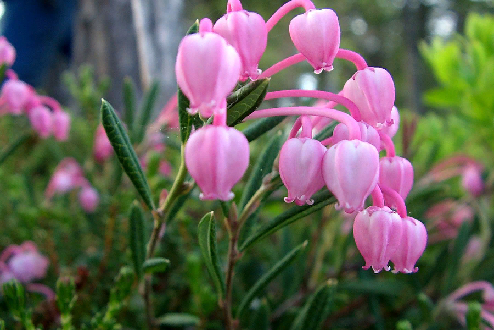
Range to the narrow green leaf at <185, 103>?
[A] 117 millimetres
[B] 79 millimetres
[B]
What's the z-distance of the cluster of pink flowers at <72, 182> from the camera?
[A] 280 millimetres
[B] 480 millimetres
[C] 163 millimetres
[C]
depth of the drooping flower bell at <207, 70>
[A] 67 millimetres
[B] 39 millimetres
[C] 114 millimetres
[A]
